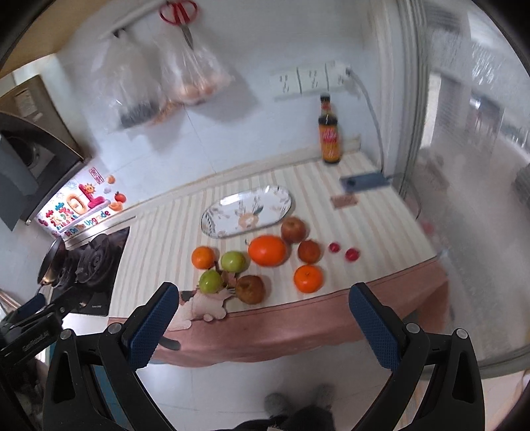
the plate major axis length: 10.9in
Distance (the reddish fruit at (352, 255), the plate at (251, 210)): 12.5in
deeper of the phone and the reddish fruit at (352, 255): the phone
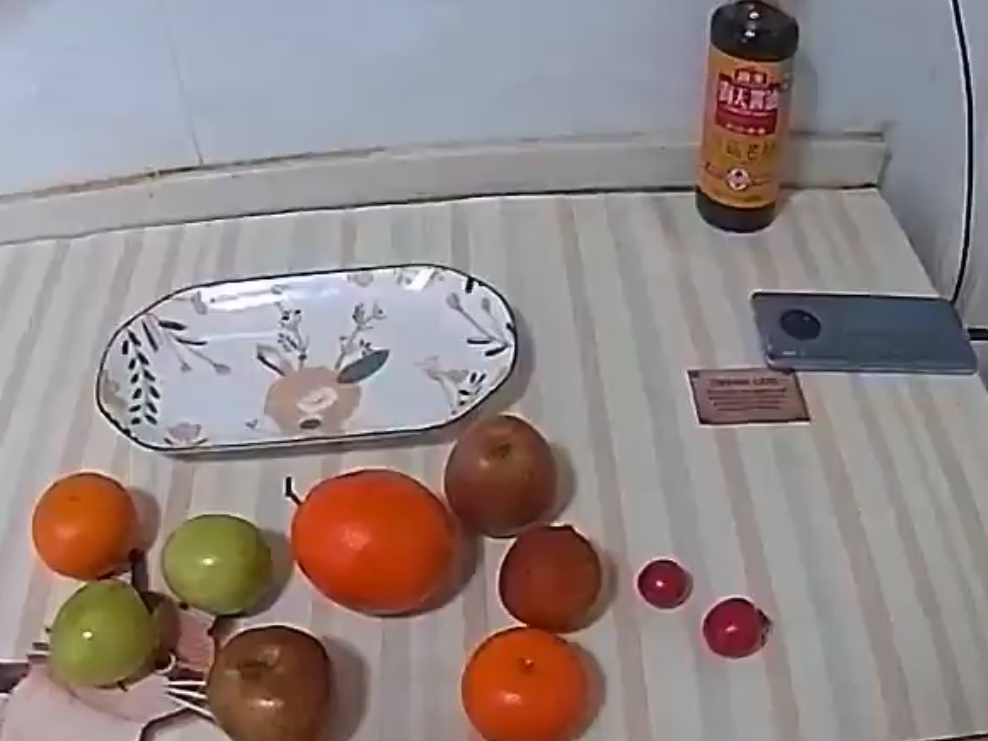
the patterned oval plate major axis length: 10.9in
Distance (the patterned oval plate at (230, 367), the small red fruit at (733, 627)): 14.4in
deeper of the patterned oval plate and the small red fruit at (733, 627): the patterned oval plate
